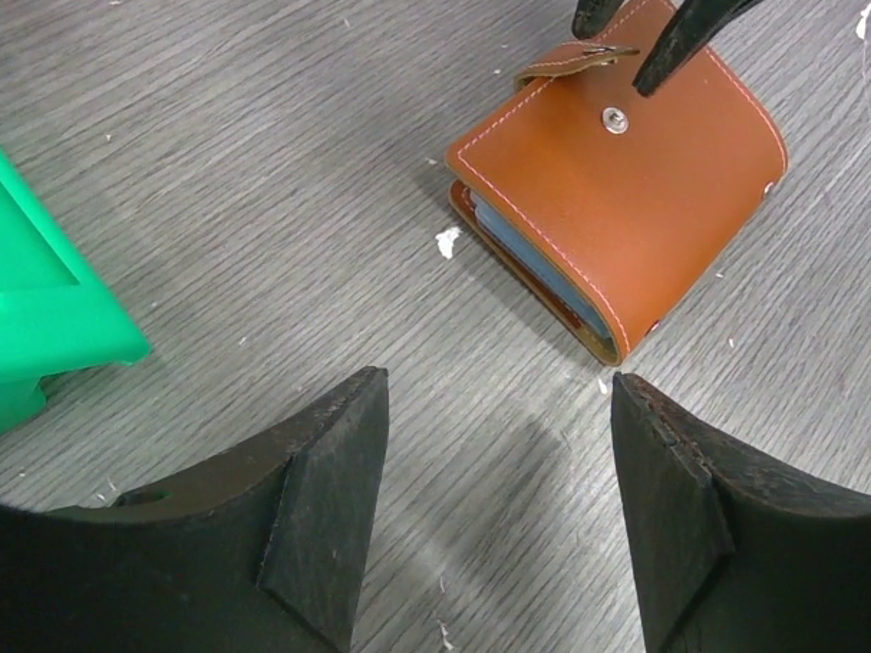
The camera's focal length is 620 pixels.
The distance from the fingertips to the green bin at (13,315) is 96 mm.
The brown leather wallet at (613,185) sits 181 mm from the camera.
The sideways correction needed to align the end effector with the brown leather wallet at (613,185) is 33 mm right.
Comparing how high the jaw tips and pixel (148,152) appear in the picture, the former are lower.
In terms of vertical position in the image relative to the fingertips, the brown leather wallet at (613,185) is further up.
